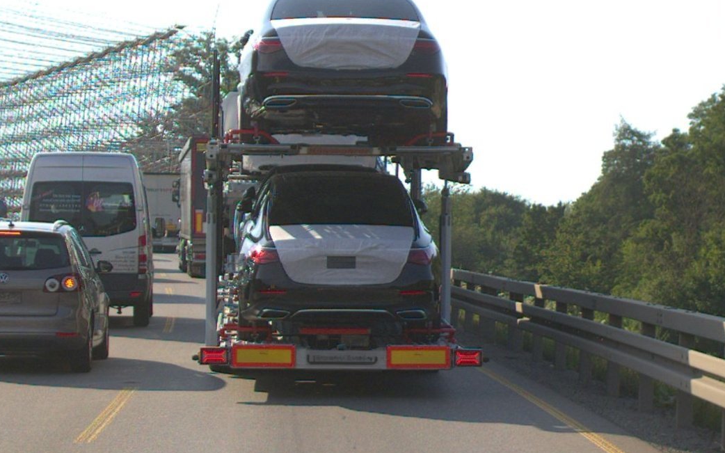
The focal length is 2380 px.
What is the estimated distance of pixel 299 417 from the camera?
19020 mm

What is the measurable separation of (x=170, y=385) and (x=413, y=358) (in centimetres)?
286

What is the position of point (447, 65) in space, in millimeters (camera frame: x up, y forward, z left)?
(1400, 20893, -747)

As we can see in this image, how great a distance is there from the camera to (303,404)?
20.4m

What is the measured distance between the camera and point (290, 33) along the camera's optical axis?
20664 mm

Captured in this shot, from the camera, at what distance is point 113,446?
16.6 metres

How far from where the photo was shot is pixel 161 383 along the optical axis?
22.8m

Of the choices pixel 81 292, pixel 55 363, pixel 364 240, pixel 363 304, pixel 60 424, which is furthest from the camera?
pixel 55 363

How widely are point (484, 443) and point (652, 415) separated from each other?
3634 mm

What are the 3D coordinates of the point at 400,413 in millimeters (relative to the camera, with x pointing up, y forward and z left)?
(-1530, 19591, -314)

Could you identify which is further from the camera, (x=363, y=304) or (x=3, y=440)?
(x=363, y=304)

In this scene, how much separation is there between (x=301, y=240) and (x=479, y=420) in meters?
2.76

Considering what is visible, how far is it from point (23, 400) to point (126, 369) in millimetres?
4544

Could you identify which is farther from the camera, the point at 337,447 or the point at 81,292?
the point at 81,292

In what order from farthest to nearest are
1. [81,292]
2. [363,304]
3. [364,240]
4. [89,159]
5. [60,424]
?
[89,159] → [81,292] → [363,304] → [364,240] → [60,424]

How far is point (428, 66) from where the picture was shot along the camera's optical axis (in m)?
20.4

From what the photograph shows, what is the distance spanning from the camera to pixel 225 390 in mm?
21582

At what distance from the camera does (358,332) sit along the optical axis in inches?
885

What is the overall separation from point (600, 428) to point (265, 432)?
2583 millimetres

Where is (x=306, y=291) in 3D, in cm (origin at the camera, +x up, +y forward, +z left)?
(-57, 2080, 49)

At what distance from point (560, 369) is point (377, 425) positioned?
8150 mm

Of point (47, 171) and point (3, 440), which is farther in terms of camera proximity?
point (47, 171)

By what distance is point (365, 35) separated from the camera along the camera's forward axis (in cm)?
2058
